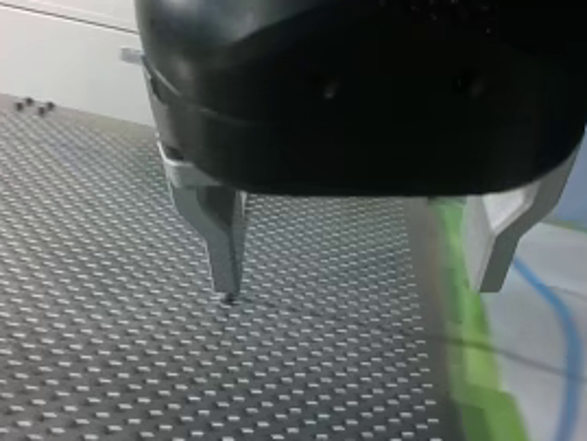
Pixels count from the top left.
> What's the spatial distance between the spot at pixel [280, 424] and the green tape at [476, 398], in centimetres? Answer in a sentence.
The 3D distance between the spot at pixel [280, 424] and the green tape at [476, 398] comes to 16.6 centimetres.
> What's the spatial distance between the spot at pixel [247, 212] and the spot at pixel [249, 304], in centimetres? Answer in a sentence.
The 3D distance between the spot at pixel [247, 212] and the spot at pixel [249, 304] comes to 18.6 centimetres.
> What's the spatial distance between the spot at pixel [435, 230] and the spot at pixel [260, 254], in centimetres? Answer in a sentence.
The 3D distance between the spot at pixel [435, 230] and the spot at pixel [260, 254] comes to 24.9 centimetres.
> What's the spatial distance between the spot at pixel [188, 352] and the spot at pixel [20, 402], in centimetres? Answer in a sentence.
The 3D distance between the spot at pixel [188, 352] and the spot at pixel [20, 402] comes to 12.0 centimetres.
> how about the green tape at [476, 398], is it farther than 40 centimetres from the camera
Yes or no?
yes
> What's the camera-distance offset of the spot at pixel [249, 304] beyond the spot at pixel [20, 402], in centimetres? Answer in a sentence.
The spot at pixel [249, 304] is farther from the camera than the spot at pixel [20, 402] by 15.3 centimetres.
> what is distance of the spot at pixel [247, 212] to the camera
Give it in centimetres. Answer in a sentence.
The range from the camera to the spot at pixel [247, 212] is 72.9 centimetres.
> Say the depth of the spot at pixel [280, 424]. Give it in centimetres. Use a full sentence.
The distance between the camera and the spot at pixel [280, 424] comes out to 43.4 centimetres.
